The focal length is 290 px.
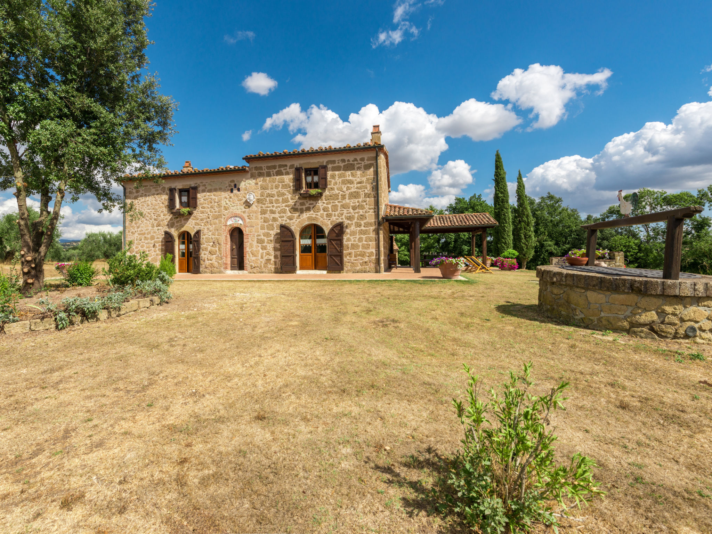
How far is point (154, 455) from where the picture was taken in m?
2.03

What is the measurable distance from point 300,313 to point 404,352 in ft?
8.60

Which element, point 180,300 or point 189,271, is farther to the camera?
point 189,271

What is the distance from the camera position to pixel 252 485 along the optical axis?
5.88 feet

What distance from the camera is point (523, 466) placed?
4.72 ft

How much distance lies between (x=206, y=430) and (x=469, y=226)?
16.3 m

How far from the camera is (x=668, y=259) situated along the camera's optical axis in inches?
163

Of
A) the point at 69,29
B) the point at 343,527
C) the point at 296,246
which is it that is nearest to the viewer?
the point at 343,527

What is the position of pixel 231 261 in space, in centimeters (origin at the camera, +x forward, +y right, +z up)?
(1452, -615, 25)

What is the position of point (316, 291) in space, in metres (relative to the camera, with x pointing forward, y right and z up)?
(8.47, -1.13, -0.72)

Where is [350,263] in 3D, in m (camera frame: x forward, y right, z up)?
(13.16, -0.24, 0.18)

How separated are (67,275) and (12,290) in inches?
114

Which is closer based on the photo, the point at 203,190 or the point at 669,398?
the point at 669,398

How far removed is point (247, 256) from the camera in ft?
46.3

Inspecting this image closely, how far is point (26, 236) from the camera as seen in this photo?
6609 millimetres

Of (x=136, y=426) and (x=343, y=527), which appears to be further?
(x=136, y=426)

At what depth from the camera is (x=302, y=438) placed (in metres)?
2.21

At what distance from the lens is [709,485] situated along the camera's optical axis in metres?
1.79

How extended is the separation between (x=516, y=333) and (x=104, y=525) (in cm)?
486

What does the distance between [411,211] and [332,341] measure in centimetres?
983

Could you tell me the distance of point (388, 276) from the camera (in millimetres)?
11570

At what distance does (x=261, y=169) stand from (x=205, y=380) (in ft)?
40.9

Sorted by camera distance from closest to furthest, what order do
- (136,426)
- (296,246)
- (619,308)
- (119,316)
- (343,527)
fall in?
(343,527), (136,426), (619,308), (119,316), (296,246)
